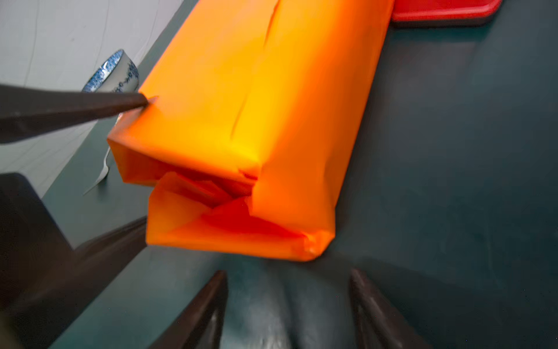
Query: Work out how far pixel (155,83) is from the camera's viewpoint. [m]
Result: Approximately 0.122 m.
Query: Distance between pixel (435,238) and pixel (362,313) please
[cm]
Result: Around 4.7 cm.
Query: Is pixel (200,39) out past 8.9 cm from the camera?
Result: Yes.
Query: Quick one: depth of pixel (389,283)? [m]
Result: I'd say 0.093 m.
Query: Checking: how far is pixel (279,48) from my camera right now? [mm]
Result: 83 mm.
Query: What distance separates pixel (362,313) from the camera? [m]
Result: It's roughly 0.086 m from the lens.
